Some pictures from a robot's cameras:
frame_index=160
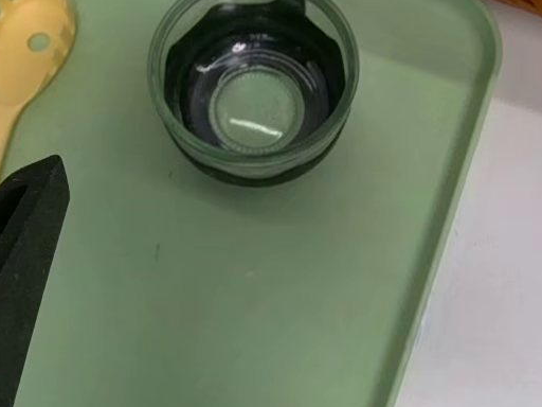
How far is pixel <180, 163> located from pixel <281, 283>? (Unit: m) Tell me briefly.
Around 0.067 m.
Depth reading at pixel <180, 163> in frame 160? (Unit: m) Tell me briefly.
0.292 m.
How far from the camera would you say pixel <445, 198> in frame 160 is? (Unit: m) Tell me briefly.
About 0.287 m.
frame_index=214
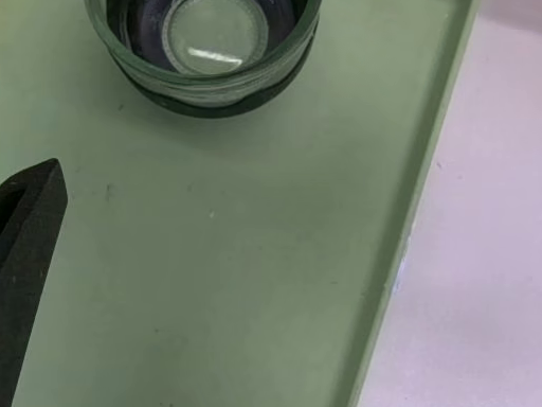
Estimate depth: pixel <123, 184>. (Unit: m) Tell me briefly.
0.256 m.
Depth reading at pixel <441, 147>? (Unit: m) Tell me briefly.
0.263 m from the camera.
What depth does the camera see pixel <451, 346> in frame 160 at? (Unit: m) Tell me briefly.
I'd estimate 0.277 m.
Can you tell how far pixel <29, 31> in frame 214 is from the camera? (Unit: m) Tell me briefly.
That's 0.266 m.
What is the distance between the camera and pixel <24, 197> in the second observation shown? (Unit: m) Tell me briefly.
Somewhere near 0.101 m.
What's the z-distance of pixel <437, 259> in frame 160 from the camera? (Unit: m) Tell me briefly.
The camera is 0.280 m from pixel <437, 259> in frame 160.
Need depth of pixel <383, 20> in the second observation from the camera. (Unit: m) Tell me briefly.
Estimated at 0.268 m.
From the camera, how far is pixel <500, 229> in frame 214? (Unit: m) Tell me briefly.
That's 0.257 m.
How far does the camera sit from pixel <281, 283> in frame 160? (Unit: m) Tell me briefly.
0.281 m from the camera.
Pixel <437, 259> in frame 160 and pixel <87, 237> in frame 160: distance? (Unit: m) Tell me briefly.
Straight line: 0.144 m.
